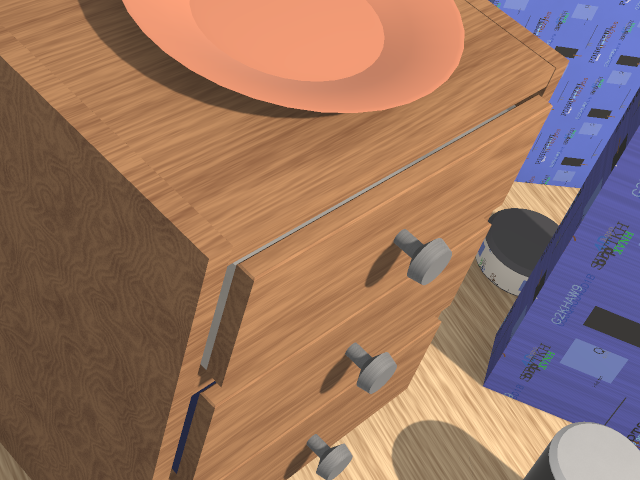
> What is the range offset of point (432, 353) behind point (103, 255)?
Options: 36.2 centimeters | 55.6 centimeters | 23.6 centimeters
36.2 centimeters
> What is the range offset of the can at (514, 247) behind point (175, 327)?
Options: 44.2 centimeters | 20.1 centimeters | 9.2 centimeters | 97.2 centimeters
44.2 centimeters
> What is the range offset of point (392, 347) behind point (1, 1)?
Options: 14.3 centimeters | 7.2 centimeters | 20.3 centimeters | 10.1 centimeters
20.3 centimeters
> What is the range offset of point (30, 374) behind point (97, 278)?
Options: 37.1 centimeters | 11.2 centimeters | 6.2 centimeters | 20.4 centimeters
11.2 centimeters
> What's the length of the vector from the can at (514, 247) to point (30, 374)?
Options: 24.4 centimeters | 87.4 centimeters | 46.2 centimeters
46.2 centimeters
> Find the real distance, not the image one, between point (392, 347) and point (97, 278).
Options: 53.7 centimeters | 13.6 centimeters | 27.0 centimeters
27.0 centimeters
